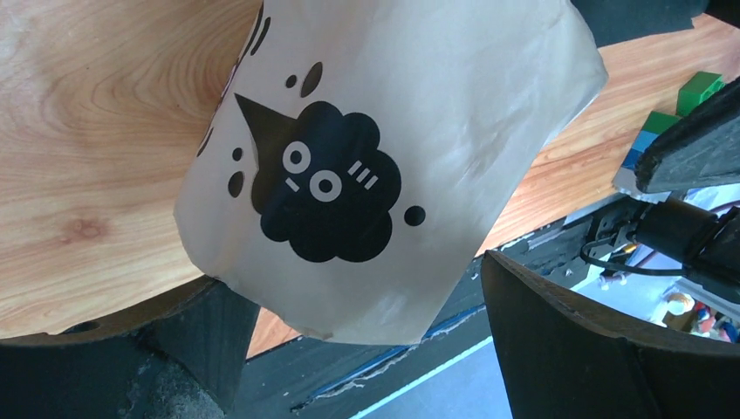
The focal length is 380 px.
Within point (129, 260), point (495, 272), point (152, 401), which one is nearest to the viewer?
point (152, 401)

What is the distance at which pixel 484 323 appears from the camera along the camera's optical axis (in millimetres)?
373

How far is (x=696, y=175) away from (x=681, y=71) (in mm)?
364

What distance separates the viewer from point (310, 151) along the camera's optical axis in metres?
0.095

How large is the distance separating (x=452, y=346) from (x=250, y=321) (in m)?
0.273

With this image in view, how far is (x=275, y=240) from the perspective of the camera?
0.099 metres

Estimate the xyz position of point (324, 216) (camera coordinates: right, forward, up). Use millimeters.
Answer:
(-13, 97, -1)

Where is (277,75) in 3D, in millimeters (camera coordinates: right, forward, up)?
(-27, 104, 38)

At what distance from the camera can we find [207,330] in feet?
0.309

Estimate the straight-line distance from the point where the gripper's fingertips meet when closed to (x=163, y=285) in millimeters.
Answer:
112

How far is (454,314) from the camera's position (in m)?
0.342

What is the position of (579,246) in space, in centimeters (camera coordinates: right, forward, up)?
(22.3, 41.1, -3.7)

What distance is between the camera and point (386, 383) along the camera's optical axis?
1.075 ft

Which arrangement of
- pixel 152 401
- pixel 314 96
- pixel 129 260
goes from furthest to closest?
1. pixel 129 260
2. pixel 314 96
3. pixel 152 401

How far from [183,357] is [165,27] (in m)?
0.121

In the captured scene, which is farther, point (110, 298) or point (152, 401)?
point (110, 298)

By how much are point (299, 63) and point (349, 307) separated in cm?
6.7

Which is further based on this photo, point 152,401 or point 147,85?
point 147,85

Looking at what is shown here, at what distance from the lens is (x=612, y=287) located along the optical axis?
0.522 meters

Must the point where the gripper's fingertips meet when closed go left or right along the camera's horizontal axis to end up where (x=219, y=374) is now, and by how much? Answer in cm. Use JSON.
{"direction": "left", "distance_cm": 4.2}

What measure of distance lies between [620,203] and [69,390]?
1.551ft

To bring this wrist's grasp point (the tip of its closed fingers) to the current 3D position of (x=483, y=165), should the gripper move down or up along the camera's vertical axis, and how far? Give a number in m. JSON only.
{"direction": "up", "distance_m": 0.030}

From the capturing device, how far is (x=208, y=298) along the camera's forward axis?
9.5 centimetres

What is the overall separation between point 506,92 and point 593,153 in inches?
11.72

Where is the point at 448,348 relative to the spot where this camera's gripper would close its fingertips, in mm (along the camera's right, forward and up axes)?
(69, 208, -111)

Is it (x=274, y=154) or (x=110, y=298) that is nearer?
(x=274, y=154)

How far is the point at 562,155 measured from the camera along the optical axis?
0.315m
